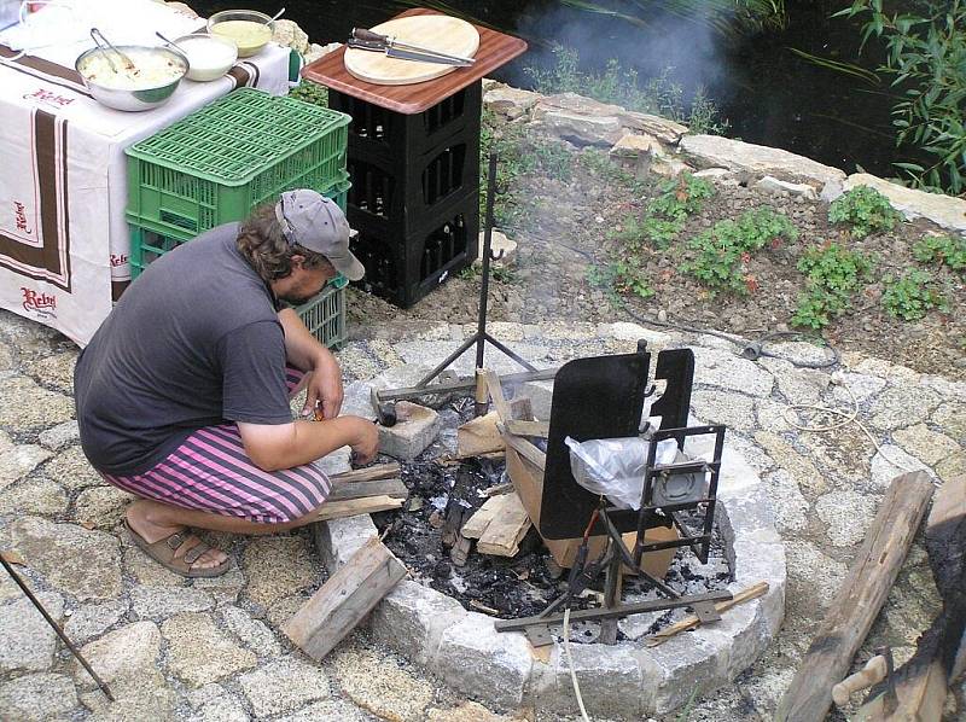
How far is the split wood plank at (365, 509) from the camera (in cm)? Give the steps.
Opposite edges: (317, 513), (405, 500)
Actual size ≈ 32.6 cm
Size in the image = sqrt((405 - 317)^2 + (513 - 500)^2) = 89 px
Focal length ≈ 1210 px
Depth = focal length * actual size / size in the image = 1210 * 32.6 / 89 = 443.2 cm
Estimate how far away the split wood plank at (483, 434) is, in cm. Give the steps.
Opposite edges: (456, 442), (501, 432)
Actual size ≈ 18.1 cm
Size in the image = sqrt((501 - 456)^2 + (442 - 432)^2) = 46 px
Depth = focal length * actual size / size in the image = 1210 * 18.1 / 46 = 476.1 cm
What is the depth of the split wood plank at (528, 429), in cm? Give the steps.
Opposite edges: (504, 427), (548, 430)
Actual size ≈ 16.3 cm
Size in the image = sqrt((548 - 504)^2 + (430 - 427)^2) = 44 px
Depth = focal length * actual size / size in the image = 1210 * 16.3 / 44 = 448.2 cm
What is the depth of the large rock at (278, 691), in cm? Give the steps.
Opposite edges: (248, 701), (322, 671)
Actual size ≈ 27.1 cm
Size in the image = sqrt((322 - 248)^2 + (701 - 671)^2) = 80 px
Depth = focal length * actual size / size in the image = 1210 * 27.1 / 80 = 409.9 cm
